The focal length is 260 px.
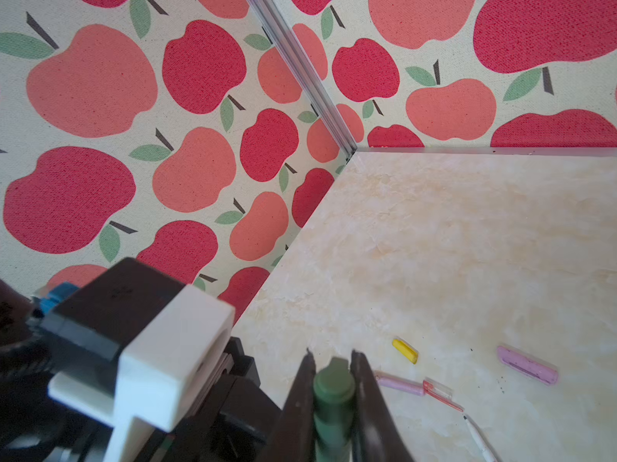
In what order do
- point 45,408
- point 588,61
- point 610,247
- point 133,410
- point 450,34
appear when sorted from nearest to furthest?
point 133,410 < point 45,408 < point 610,247 < point 588,61 < point 450,34

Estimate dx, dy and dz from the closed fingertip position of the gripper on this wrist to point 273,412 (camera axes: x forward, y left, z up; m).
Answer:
(0.044, 0.026, -0.042)

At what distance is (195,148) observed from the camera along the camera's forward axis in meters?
0.583

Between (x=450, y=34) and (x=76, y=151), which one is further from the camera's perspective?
(x=76, y=151)

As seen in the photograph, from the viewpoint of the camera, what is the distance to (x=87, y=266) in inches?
20.69

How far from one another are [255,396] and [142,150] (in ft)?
1.761

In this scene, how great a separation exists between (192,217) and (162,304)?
559 mm

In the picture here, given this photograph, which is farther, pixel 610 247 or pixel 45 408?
pixel 610 247

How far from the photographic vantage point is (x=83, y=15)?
0.445m

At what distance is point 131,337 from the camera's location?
0.084 m

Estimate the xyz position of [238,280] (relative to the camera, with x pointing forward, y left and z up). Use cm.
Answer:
(70.8, 18.0, -11.9)

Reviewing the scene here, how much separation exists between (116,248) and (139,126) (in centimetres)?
22.5

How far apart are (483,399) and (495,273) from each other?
0.515 ft

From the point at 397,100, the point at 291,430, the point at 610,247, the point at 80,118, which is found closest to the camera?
the point at 291,430

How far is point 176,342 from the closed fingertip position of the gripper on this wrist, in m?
0.052

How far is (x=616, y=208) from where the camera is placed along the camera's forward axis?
304 millimetres

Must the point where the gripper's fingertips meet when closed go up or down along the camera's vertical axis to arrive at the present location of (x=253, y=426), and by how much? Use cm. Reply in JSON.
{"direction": "down", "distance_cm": 4.4}

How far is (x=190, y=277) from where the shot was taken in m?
0.635

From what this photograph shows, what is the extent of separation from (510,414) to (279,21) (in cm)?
79.5

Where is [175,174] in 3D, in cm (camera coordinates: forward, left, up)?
(57.2, 27.7, 11.4)

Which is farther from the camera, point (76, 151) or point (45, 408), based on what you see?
point (76, 151)

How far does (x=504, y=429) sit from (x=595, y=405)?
0.089 meters

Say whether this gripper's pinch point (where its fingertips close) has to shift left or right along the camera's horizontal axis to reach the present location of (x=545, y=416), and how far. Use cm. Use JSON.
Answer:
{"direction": "right", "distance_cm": 24.3}

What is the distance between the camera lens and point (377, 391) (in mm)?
73

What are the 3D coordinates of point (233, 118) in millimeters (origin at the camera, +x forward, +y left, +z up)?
(614, 173, 248)

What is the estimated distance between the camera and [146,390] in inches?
3.29

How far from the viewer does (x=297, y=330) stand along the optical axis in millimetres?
530
